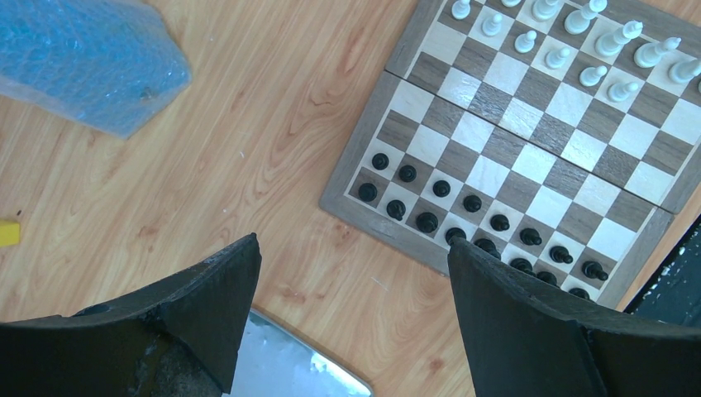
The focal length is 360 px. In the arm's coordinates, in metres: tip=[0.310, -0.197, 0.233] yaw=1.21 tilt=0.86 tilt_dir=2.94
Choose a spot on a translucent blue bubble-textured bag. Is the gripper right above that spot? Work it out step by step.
Translucent blue bubble-textured bag: at (93, 62)
Where the gripper would land: (388, 212)
Offset right in the image ~ -0.231 m
Offset up in the image ~ 0.119 m
Image right, in the arm's axes = (cos(yaw), sin(yaw)) = (cos(1.21), sin(1.21)) = (0.353, 0.936)
Image up, in the arm's axes = (-sin(yaw), cos(yaw)) = (-0.936, 0.353)
Move = offset right * image right + offset up * image up = -0.231 * (0.353, 0.936) + 0.119 * (-0.936, 0.353) = (-0.193, -0.174) m
Goal = tip + move = (0.310, -0.197) + (-0.193, -0.174) = (0.117, -0.371) m
Length of the move = sqrt((-0.193)**2 + (-0.174)**2) = 0.260 m
Lined up (within 0.02 m)? 0.260 >= 0.02, so no
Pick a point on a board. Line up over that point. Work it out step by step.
Board: at (560, 155)
Where the gripper would land: (388, 212)
Offset right in the image ~ 0.152 m
Offset up in the image ~ 0.054 m
Image right, in the arm's axes = (cos(yaw), sin(yaw)) = (cos(1.21), sin(1.21)) = (0.353, 0.936)
Image up, in the arm's axes = (-sin(yaw), cos(yaw)) = (-0.936, 0.353)
Move = offset right * image right + offset up * image up = 0.152 * (0.353, 0.936) + 0.054 * (-0.936, 0.353) = (0.003, 0.161) m
Goal = tip + move = (0.310, -0.197) + (0.003, 0.161) = (0.313, -0.036) m
Length of the move = sqrt(0.003**2 + 0.161**2) = 0.161 m
Lined up already (within 0.02 m)? 0.161 >= 0.02, so no
